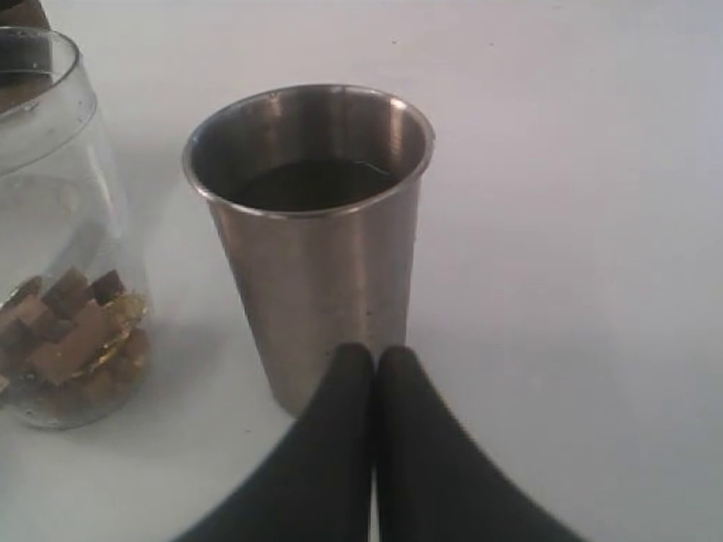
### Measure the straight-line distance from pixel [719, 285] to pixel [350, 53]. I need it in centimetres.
35.9 centimetres

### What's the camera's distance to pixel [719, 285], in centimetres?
35.7 centimetres

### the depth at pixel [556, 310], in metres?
0.350 metres

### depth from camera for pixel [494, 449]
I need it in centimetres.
29.4 centimetres

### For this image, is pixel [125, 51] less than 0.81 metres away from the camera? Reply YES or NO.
YES

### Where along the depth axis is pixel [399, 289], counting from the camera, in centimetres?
26.9 centimetres

